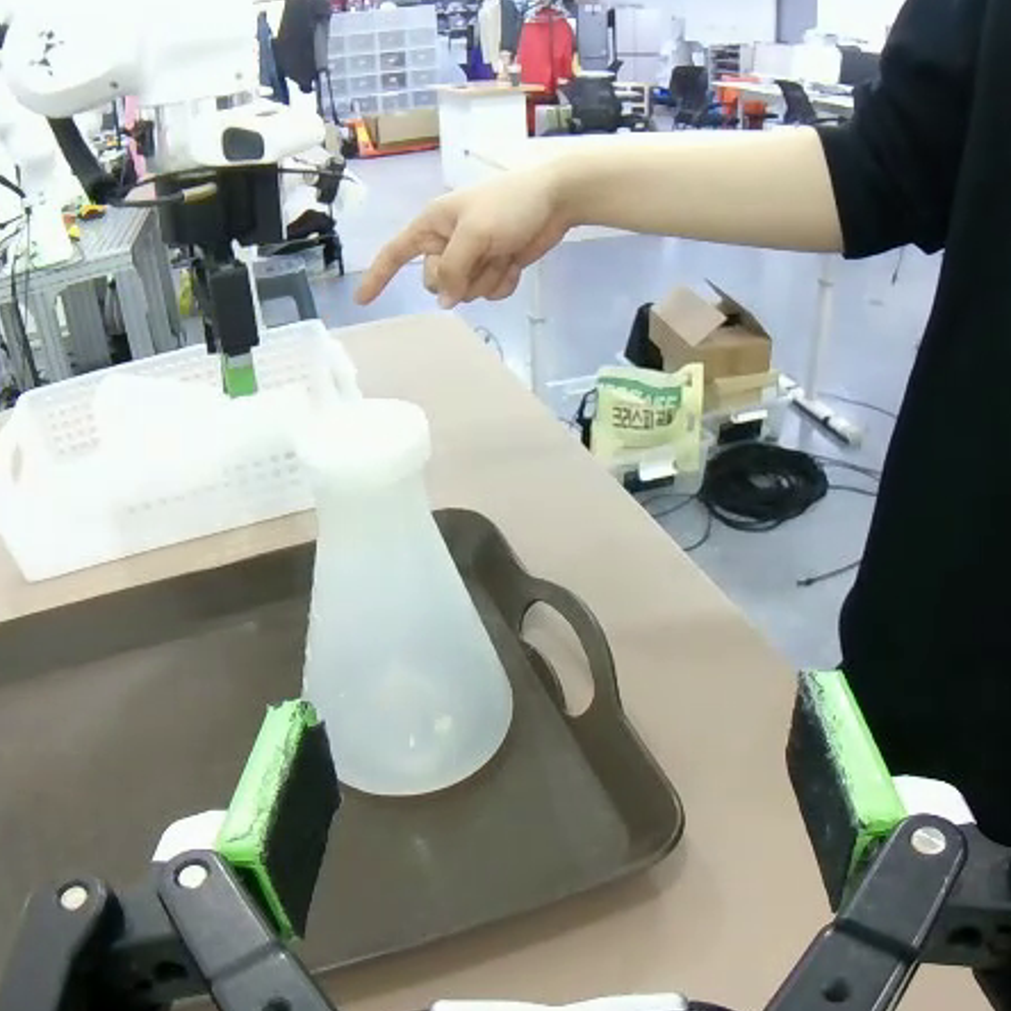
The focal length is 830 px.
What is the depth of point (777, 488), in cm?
213.6
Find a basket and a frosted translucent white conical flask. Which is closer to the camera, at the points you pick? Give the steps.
Basket: pixel (71, 502), depth ≈ 49.5 cm
Frosted translucent white conical flask: pixel (404, 679), depth ≈ 33.6 cm
Compare the depths: 33.6 < 49.5
Closer: frosted translucent white conical flask
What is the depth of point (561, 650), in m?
0.427
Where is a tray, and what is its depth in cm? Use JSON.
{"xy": [67, 729], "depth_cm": 39.8}
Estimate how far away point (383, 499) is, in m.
0.300
